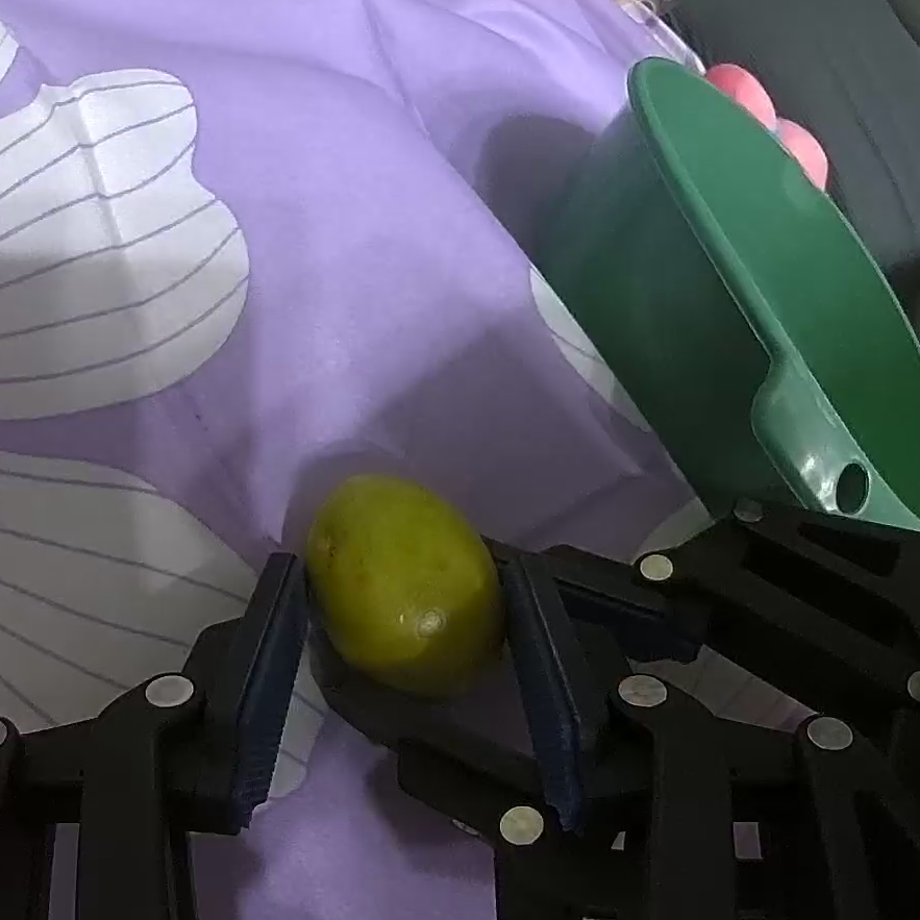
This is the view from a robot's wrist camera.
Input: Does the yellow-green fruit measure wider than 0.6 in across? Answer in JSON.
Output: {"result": true}
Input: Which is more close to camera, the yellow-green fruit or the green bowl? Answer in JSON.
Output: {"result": "yellow-green fruit"}
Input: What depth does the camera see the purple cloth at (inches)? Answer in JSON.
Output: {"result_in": 6.8}
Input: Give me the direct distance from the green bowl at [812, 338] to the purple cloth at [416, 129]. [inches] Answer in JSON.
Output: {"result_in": 9.1}
